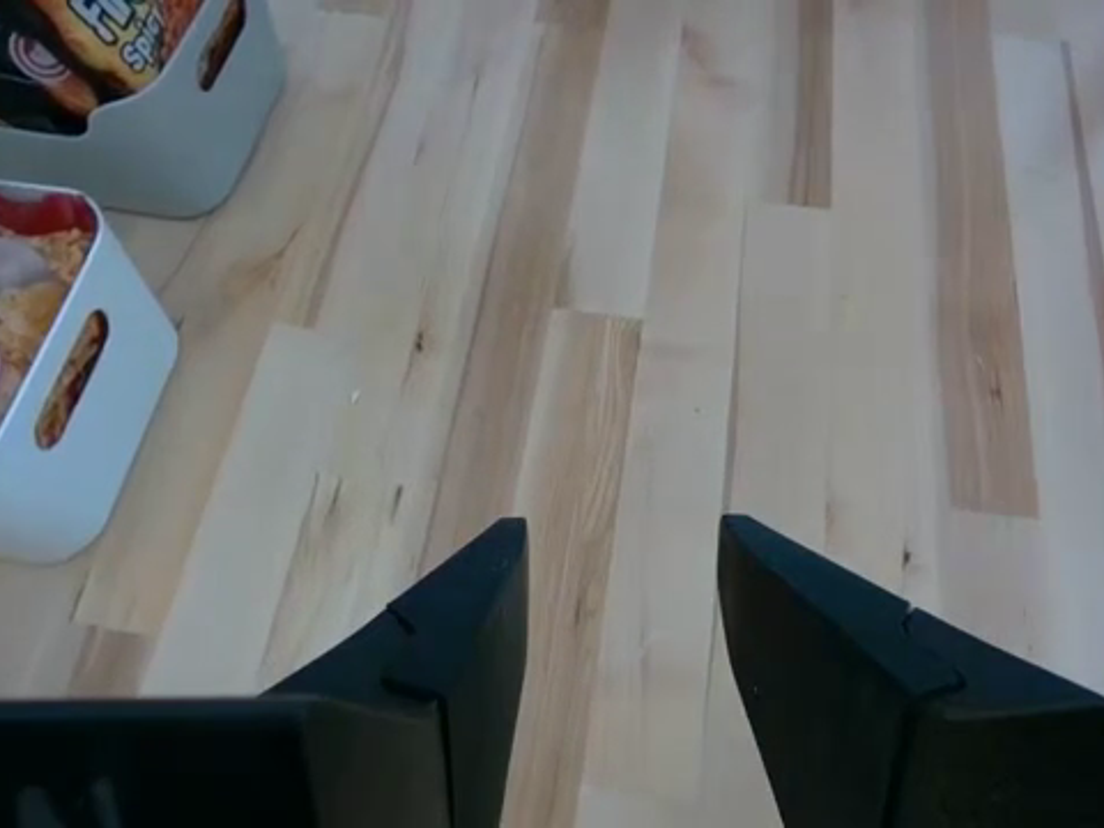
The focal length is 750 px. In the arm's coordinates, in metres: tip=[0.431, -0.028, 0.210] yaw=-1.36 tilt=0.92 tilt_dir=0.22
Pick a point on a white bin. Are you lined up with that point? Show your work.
White bin: at (26, 516)
Going straight down, the gripper lands at: (588, 763)
Offset right in the image ~ -0.210 m
Offset up in the image ~ 0.077 m
Image right, in the arm's axes = (cos(yaw), sin(yaw)) = (cos(-1.36), sin(-1.36)) = (0.209, -0.978)
Image up, in the arm's axes = (-sin(yaw), cos(yaw)) = (0.978, 0.209)
Move = offset right * image right + offset up * image up = -0.210 * (0.209, -0.978) + 0.077 * (0.978, 0.209) = (0.031, 0.221) m
Target = tip + move = (0.431, -0.028) + (0.031, 0.221) = (0.462, 0.193) m
Length of the move = sqrt(0.031**2 + 0.221**2) = 0.223 m
Lined up (within 0.02 m)? 0.223 >= 0.02, so no
